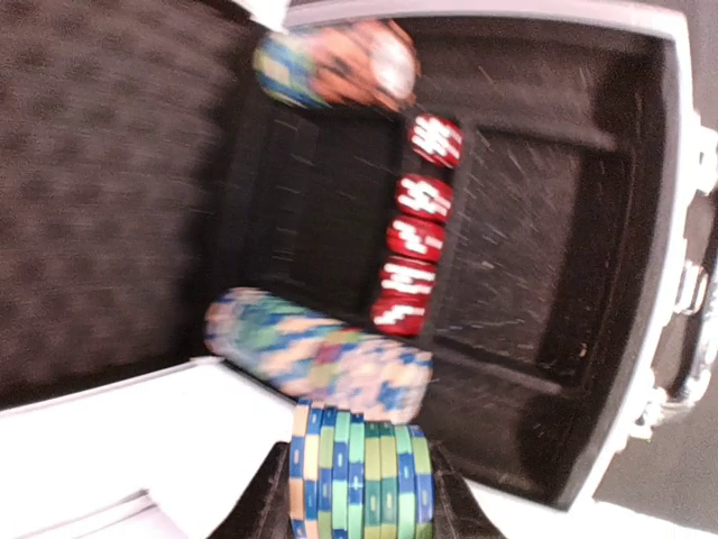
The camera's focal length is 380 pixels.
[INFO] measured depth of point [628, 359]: 4.0 in
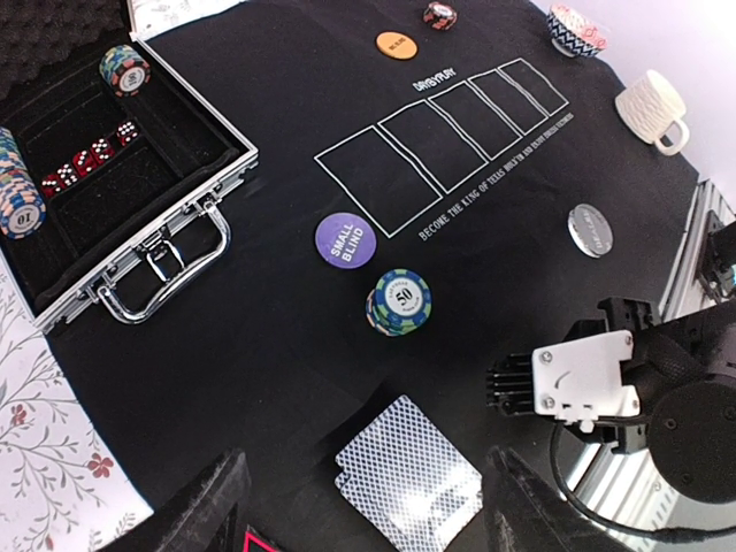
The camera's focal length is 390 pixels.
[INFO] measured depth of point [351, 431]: 9.8 in
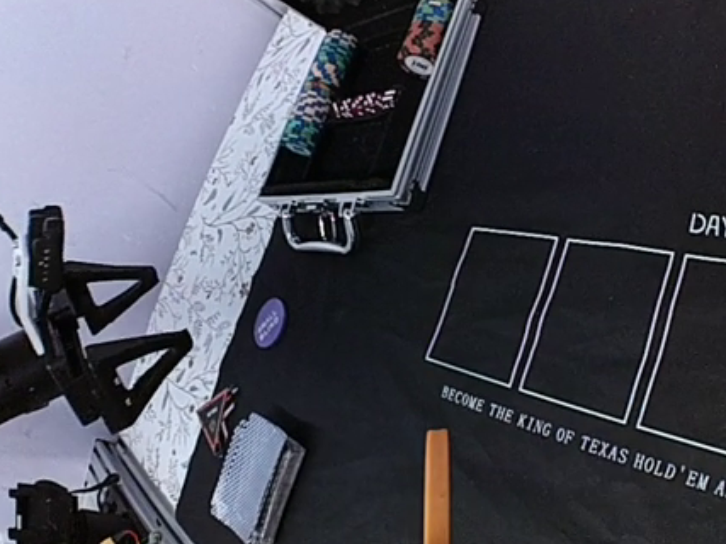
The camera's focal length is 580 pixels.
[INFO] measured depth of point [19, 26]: 25.4 in
